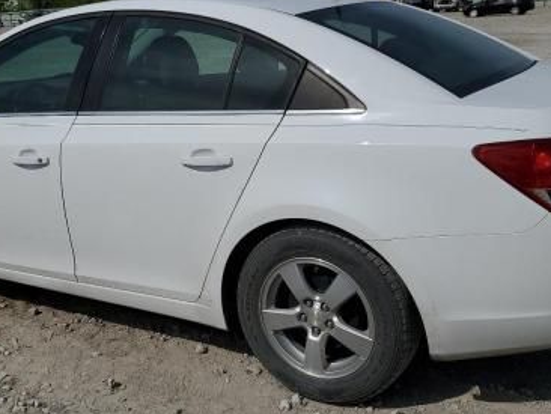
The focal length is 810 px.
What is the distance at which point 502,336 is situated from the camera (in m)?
3.01

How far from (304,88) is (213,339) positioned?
1.46m

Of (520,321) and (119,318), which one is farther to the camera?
(119,318)

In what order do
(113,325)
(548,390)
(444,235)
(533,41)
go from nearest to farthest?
1. (444,235)
2. (548,390)
3. (113,325)
4. (533,41)

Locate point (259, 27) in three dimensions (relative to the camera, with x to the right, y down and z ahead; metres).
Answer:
(-0.07, -0.74, 3.38)

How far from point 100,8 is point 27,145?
747 mm

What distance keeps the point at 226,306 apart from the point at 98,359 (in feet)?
2.51

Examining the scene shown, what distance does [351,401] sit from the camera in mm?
3290

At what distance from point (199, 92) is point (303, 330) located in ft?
3.61

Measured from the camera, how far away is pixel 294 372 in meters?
3.38

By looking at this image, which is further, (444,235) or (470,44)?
(470,44)

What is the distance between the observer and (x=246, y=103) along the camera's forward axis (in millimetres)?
3325

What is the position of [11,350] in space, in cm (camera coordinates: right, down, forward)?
(-131, 71, 395)

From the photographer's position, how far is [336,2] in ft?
12.6

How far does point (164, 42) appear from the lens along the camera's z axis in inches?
143

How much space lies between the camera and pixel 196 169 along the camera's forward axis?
3.34m

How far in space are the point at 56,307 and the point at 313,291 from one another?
6.00 ft

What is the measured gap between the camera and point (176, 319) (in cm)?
426

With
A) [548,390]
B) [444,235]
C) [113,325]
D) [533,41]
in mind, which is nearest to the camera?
[444,235]

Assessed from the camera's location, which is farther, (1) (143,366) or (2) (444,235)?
(1) (143,366)

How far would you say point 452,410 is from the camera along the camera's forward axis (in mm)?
3339

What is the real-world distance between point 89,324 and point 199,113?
1.45 metres

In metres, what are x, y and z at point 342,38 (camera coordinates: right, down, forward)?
(0.27, -0.68, 3.29)
